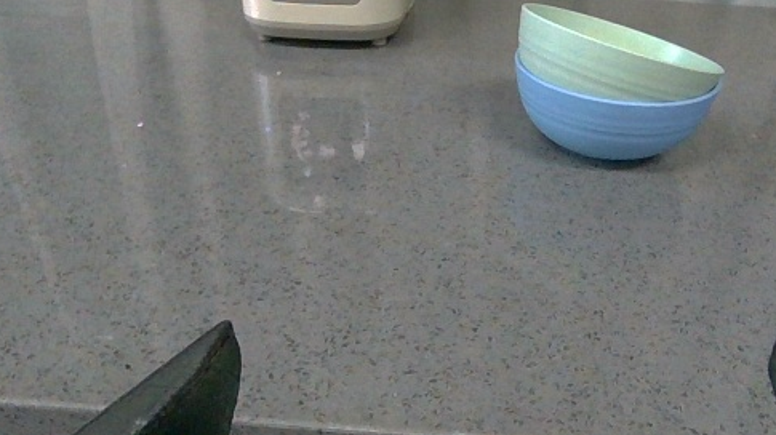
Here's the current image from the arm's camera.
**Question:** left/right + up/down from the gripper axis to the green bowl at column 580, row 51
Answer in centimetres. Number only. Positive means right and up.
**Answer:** 7.4, -3.6

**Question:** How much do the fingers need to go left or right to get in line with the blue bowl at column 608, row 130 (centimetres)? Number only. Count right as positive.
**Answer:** 9.3

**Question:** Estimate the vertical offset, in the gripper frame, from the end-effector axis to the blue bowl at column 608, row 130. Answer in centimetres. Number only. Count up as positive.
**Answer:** -8.0

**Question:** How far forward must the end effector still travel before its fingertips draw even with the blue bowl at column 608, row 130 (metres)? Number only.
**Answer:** 0.280

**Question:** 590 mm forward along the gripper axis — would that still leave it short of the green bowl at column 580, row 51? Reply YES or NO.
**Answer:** NO

